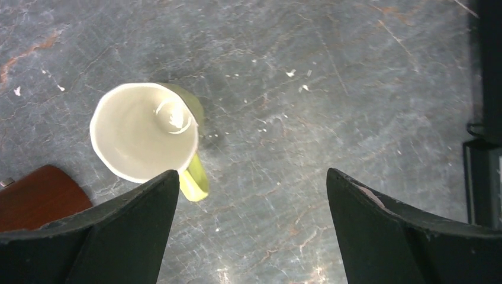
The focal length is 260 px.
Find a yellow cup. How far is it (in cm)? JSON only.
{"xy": [145, 130], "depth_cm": 26.8}
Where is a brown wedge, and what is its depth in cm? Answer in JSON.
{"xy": [35, 195], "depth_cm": 26.8}
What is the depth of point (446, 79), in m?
0.325
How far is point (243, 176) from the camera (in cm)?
33.5
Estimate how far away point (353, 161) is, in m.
0.342
